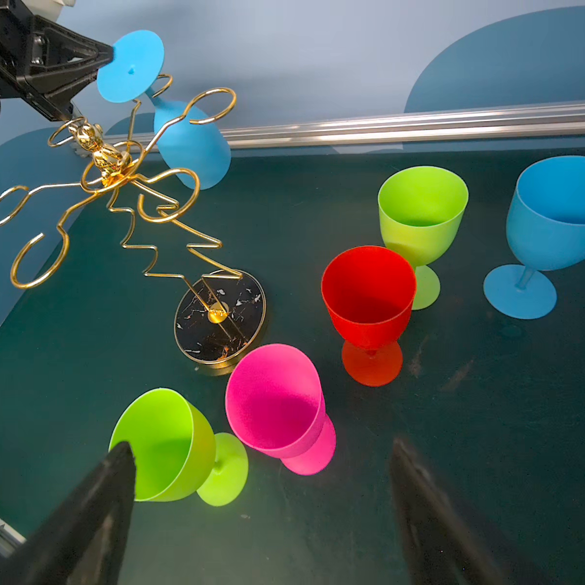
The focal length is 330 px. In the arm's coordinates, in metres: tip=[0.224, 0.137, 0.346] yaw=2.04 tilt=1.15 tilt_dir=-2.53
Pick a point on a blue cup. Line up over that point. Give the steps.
Blue cup: at (578, 196)
Spot straight below the gripper: (347, 515)
Offset right in the picture ≈ 0.279 m
Offset up in the picture ≈ 0.232 m
Picture right, in the arm's axes = (cos(yaw), sin(yaw)) = (cos(2.04), sin(2.04)) = (-0.452, 0.892)
Picture up, in the arm's axes = (-sin(yaw), cos(yaw)) = (-0.892, -0.452)
Move = offset right × picture right + offset up × picture up = 0.279 × (-0.452, 0.892) + 0.232 × (-0.892, -0.452) = (-0.333, 0.144) m
Target = tip + move = (0.224, 0.137) + (-0.333, 0.144) = (-0.109, 0.281) m
Length of the move = √((-0.333)² + 0.144²) = 0.363 m
Lined up to begin with (within 0.02 m)? 0.363 ≥ 0.02, so no
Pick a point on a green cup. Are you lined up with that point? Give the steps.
Green cup: at (422, 196)
Spot straight below the gripper: (347, 515)
Offset right in the picture ≈ 0.146 m
Offset up in the picture ≈ 0.276 m
Picture right, in the arm's axes = (cos(yaw), sin(yaw)) = (cos(2.04), sin(2.04)) = (-0.452, 0.892)
Picture up, in the arm's axes = (-sin(yaw), cos(yaw)) = (-0.892, -0.452)
Move = offset right × picture right + offset up × picture up = 0.146 × (-0.452, 0.892) + 0.276 × (-0.892, -0.452) = (-0.312, 0.005) m
Target = tip + move = (0.224, 0.137) + (-0.312, 0.005) = (-0.088, 0.142) m
Length of the move = √((-0.312)² + 0.005²) = 0.312 m
Lined up (within 0.02 m)? 0.312 ≥ 0.02, so no
